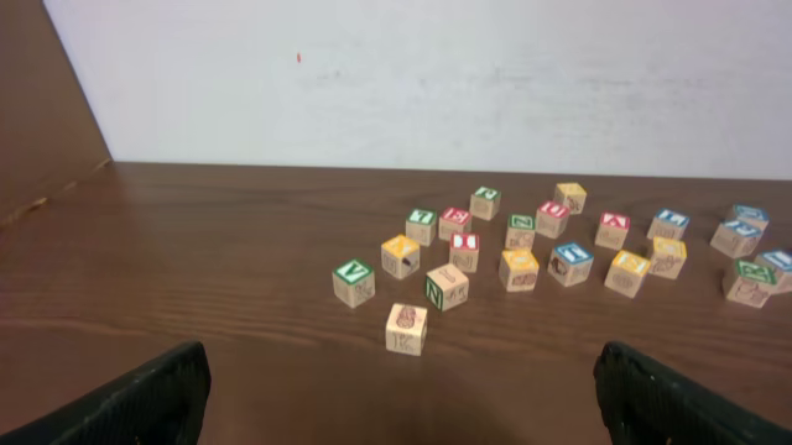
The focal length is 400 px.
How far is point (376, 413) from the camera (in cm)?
30.1
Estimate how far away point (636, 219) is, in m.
0.51
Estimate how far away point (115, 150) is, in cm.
67.9
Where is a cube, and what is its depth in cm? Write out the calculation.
Location: (447, 288)
Edges: (426, 296), (467, 278)
Span in the image = √((467 - 426)² + (296 - 278)²) = 45 px
Physical span ≈ 4.4 cm
Distance = focal length × physical span / span in the image = 400 × 4.4 / 45 = 39.1 cm
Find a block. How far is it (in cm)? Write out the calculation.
Location: (405, 326)
Edges: (402, 352), (410, 306)
Span in the image = √((410 - 402)² + (352 - 306)²) = 47 px
Physical span ≈ 3.9 cm
Distance = focal length × physical span / span in the image = 400 × 3.9 / 47 = 33.2 cm
